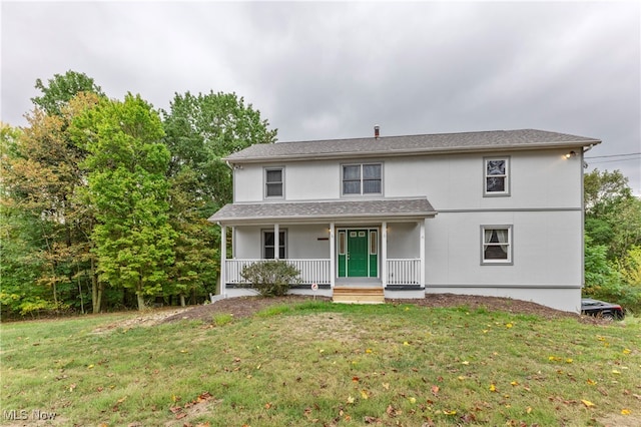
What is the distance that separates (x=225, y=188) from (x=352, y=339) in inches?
561

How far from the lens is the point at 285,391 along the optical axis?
136 inches

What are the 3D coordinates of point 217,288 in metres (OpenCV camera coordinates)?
(-6.12, 4.45, 15.92)

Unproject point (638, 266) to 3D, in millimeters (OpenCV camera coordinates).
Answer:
(19082, 3155, 16031)

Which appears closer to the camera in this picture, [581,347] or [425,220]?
[581,347]

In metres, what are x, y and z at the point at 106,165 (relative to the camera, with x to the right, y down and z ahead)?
(-10.16, -2.26, 12.70)

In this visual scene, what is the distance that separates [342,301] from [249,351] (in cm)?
466

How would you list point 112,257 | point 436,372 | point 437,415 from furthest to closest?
point 112,257
point 436,372
point 437,415

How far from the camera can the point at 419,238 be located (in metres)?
10.6

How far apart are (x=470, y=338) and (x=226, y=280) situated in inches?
321

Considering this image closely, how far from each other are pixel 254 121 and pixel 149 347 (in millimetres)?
17599

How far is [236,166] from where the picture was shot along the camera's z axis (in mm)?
11625

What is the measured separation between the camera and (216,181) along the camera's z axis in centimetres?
1702

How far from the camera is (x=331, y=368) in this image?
409 cm

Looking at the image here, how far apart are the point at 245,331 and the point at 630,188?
102ft

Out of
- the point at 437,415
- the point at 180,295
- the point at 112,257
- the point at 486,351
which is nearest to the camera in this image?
the point at 437,415

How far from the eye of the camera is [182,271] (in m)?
13.9

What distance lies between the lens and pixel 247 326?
6375 mm

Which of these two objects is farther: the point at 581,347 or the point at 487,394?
the point at 581,347

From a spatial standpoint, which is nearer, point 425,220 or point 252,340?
point 252,340

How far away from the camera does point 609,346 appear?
5.04 m

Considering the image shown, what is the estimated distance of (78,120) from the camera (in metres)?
12.7

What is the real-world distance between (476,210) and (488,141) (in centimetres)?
274
